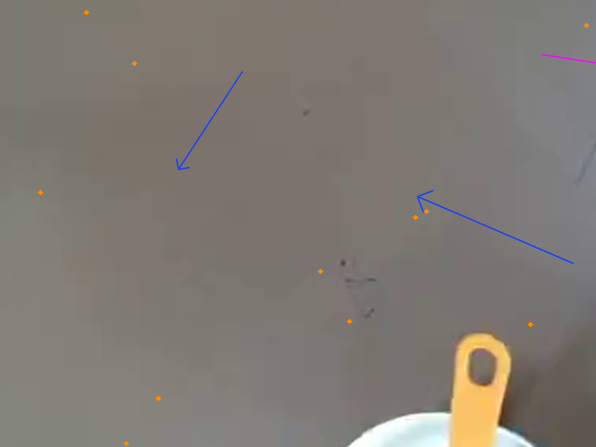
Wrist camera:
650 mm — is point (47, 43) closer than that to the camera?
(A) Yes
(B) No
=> A
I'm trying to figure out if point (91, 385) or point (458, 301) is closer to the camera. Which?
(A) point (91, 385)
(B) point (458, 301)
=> B
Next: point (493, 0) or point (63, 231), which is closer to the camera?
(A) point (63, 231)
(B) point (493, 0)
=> B
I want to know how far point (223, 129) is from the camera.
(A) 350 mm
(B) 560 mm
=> A
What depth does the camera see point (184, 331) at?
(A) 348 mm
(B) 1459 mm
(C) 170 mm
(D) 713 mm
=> A
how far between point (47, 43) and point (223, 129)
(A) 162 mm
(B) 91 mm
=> A
